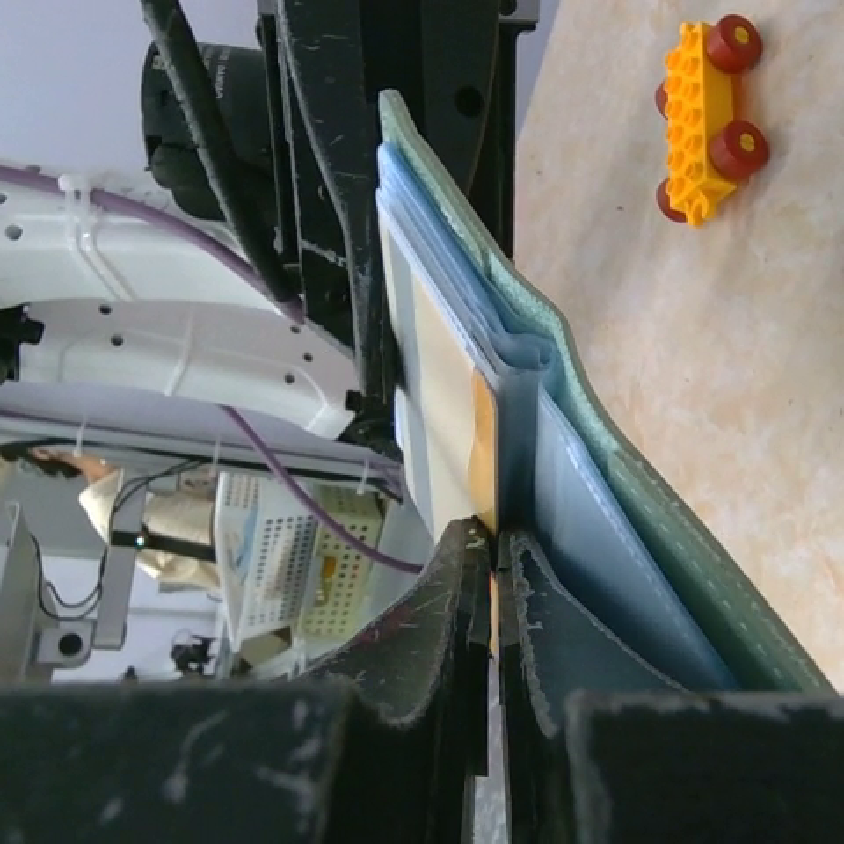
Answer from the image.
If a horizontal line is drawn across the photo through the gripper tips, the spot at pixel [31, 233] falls above it.
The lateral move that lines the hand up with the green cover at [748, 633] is 3.1cm to the right.
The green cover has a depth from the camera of 8.8cm.
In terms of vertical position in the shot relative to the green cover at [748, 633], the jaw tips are further up.
